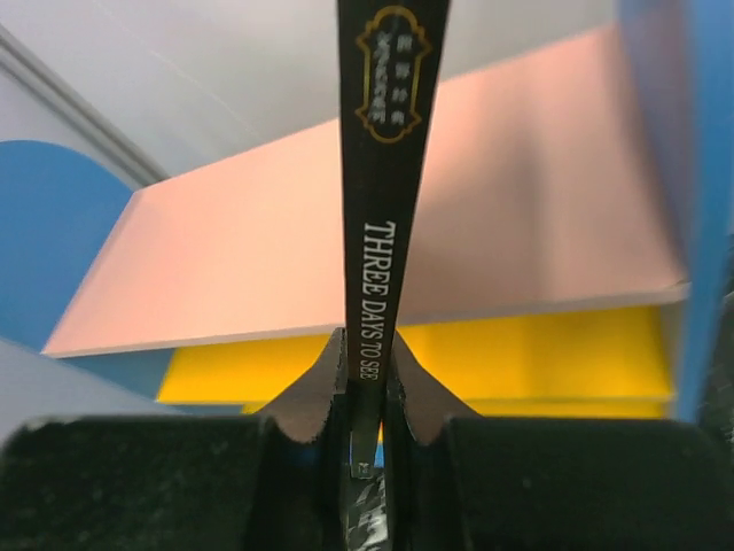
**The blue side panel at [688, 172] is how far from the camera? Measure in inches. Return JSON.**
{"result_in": 6.3}

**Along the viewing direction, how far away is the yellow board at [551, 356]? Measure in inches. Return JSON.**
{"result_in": 12.8}

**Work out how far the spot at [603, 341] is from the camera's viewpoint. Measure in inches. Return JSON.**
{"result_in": 12.4}

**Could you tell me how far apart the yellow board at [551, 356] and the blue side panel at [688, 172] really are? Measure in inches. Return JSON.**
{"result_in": 7.5}

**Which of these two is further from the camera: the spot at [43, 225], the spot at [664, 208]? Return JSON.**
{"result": "spot at [43, 225]"}

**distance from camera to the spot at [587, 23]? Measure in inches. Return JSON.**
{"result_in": 15.5}

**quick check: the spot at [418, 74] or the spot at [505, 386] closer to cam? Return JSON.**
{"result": "spot at [418, 74]"}

